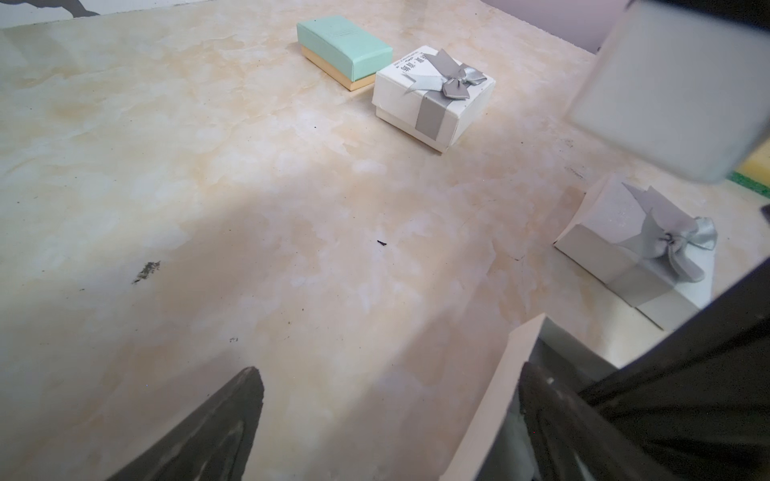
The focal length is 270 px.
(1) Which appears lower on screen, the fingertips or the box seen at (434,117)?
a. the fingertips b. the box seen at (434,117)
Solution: a
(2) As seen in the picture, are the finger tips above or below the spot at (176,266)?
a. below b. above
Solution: a
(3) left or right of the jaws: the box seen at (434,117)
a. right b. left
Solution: a
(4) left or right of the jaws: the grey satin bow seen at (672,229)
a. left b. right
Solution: b
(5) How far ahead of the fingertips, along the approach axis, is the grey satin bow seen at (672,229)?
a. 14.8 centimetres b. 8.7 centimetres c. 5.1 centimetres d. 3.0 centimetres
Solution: b
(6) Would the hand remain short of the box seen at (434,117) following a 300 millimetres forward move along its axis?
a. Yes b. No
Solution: b
